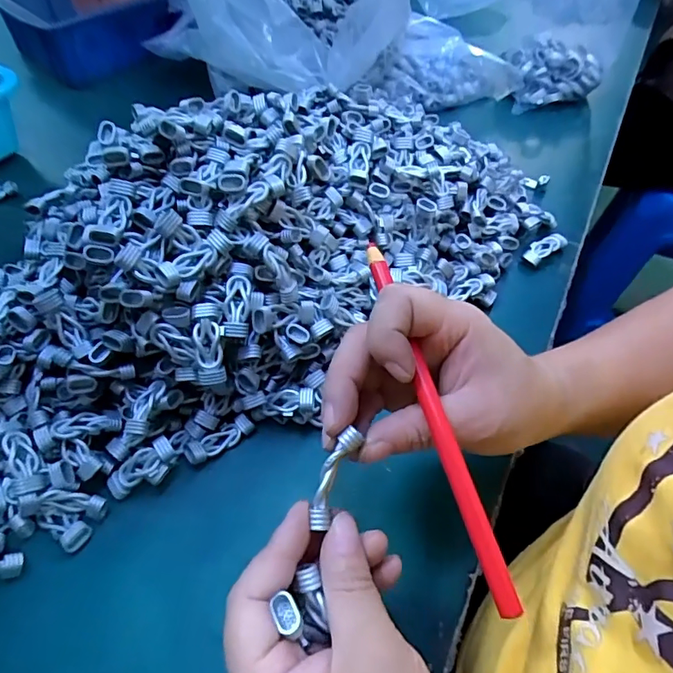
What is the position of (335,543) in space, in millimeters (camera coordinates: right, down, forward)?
(0, 84, 202)

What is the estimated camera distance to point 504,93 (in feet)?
1.885

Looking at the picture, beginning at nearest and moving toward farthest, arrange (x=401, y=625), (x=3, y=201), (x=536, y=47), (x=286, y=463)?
(x=401, y=625), (x=286, y=463), (x=3, y=201), (x=536, y=47)

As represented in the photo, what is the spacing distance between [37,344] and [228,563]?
0.557ft

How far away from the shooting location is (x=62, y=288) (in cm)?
31.4

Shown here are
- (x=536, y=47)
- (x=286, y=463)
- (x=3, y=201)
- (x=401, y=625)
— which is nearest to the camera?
(x=401, y=625)

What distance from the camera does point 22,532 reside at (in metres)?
0.277

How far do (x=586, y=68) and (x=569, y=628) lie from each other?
56.6 cm

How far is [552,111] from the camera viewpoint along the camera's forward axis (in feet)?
1.831

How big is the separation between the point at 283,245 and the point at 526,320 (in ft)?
0.826

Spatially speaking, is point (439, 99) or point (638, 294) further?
point (638, 294)

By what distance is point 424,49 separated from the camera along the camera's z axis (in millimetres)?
571

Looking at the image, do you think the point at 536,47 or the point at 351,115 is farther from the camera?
the point at 536,47

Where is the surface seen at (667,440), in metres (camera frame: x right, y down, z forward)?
(0.129, 0.040, 0.194)

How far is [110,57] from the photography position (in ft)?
1.943

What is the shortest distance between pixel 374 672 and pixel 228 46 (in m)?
0.502

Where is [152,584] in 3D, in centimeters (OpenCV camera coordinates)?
(-9.8, 13.3, 26.7)

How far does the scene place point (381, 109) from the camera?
42.3cm

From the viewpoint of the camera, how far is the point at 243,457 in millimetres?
309

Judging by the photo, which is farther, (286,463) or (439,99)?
(439,99)

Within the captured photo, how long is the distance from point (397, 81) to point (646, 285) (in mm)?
1025

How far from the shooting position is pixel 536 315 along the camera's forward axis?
0.454 meters

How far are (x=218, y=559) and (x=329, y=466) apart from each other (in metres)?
0.113
